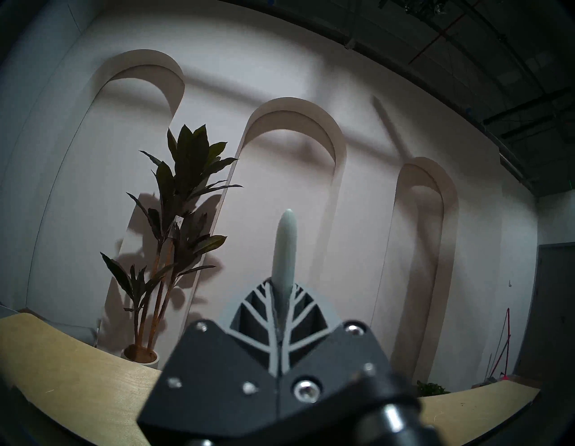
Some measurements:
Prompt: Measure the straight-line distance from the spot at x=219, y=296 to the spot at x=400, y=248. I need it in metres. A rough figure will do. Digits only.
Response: 1.6

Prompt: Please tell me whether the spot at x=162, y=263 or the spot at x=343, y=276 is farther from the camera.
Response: spot at x=343, y=276

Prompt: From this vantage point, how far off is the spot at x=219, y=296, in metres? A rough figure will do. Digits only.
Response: 1.5

